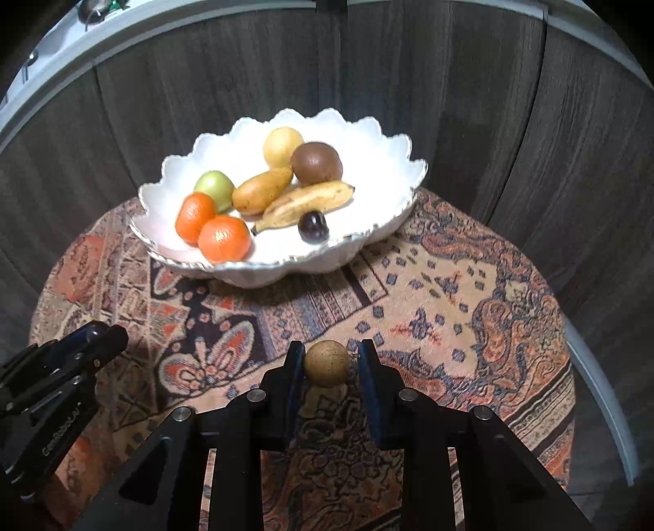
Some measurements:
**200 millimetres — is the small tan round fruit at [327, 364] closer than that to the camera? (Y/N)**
Y

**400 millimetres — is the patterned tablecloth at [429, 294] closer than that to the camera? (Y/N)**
Y

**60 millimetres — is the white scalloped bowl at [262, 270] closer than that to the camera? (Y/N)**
N

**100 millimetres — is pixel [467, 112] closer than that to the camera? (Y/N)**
N

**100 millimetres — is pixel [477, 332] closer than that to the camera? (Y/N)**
N

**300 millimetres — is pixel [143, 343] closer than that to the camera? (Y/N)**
Y

